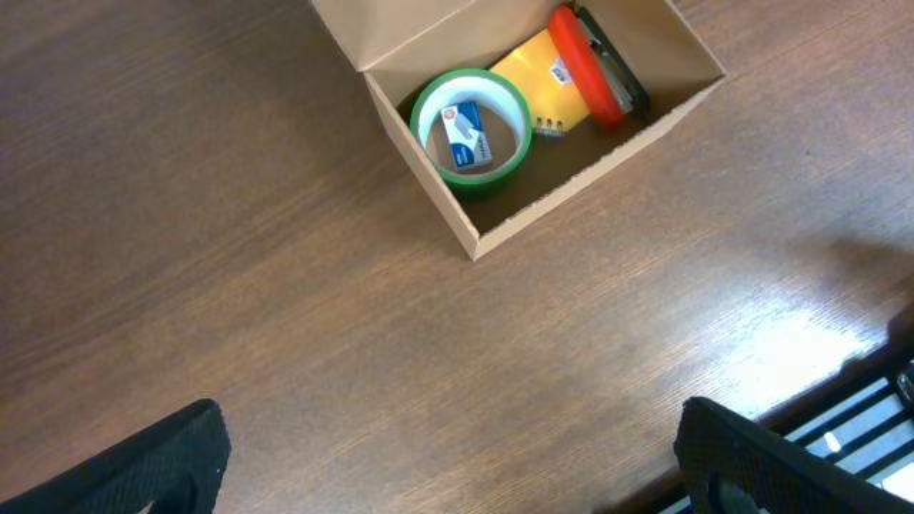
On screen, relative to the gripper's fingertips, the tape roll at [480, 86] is higher.
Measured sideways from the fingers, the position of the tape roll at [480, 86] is 1.7 centimetres right.
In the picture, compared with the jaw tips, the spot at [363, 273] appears higher.
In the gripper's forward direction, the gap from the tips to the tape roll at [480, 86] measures 30.7 centimetres.
